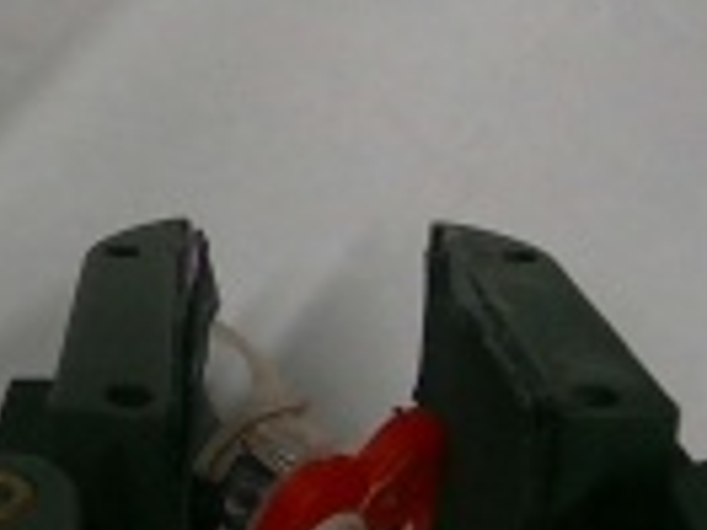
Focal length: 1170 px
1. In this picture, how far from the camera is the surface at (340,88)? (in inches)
5.2 in.
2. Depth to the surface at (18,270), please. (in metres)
0.117 m or so.
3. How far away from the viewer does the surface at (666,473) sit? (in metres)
That's 0.075 m.
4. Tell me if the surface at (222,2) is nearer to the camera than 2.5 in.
No.
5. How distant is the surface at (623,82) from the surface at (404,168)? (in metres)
It's about 0.029 m.
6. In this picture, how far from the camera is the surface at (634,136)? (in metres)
0.137 m from the camera.
